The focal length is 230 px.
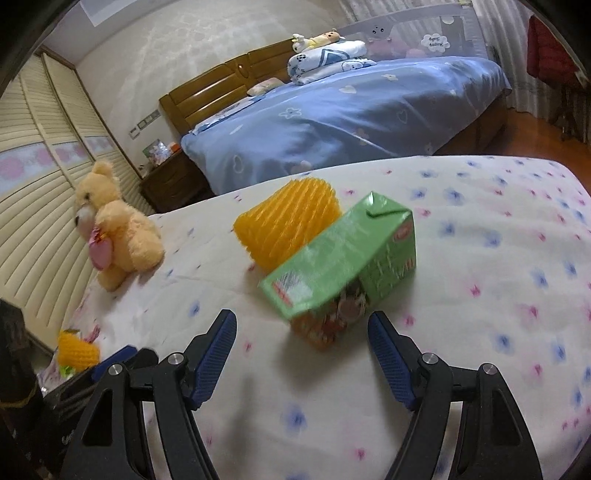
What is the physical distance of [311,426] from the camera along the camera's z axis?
0.313 ft

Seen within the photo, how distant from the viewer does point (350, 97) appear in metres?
0.39

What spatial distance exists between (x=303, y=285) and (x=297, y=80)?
6.023 feet

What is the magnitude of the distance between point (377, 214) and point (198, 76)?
245.8 cm

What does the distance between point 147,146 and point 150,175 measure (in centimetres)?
39.1

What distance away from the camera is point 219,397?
126mm

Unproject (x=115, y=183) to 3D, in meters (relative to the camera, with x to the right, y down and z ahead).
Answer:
(-0.311, -0.119, 0.277)

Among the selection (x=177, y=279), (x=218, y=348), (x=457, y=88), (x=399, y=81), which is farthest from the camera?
(x=457, y=88)

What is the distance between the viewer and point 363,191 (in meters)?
0.21

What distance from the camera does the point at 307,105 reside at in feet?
1.26

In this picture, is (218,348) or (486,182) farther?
(486,182)

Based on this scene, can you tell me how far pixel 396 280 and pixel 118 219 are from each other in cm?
37.4

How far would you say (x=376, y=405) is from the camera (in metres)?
0.09

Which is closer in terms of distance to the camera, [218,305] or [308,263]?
[308,263]

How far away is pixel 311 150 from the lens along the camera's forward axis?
36.0cm

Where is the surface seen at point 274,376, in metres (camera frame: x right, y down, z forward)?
(-0.015, 0.075, 0.125)

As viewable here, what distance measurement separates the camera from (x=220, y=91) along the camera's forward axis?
1710 millimetres

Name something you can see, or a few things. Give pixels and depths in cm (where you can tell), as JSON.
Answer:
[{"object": "white flowered quilt", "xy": [480, 295], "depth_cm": 10.0}, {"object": "orange foam fruit net", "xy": [288, 225]}, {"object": "green carton", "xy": [344, 266], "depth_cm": 10.8}, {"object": "blue cover", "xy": [351, 118], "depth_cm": 37.3}]
